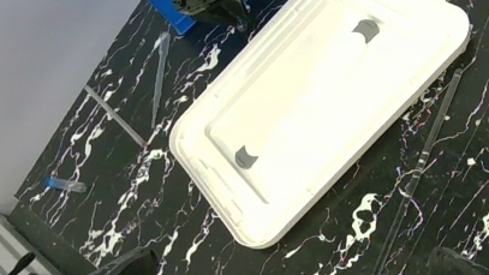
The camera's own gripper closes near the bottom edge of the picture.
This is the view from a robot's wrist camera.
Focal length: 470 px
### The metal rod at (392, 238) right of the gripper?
yes

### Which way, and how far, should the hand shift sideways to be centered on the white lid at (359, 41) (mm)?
right by 65

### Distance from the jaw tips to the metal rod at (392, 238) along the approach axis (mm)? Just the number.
146

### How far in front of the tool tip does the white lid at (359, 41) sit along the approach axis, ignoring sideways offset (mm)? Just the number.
355

